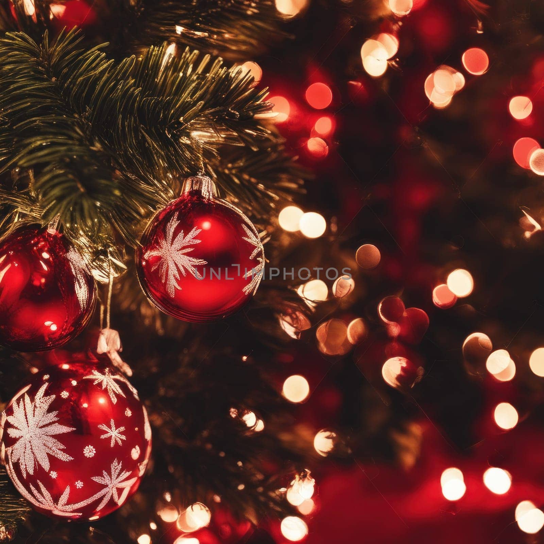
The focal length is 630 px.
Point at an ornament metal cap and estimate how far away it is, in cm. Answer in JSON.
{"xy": [201, 186], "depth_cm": 35.3}
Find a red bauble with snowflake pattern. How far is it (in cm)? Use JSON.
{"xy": [200, 256], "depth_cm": 33.0}
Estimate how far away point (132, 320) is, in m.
0.502
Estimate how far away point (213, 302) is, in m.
0.339
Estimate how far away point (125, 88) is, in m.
0.322
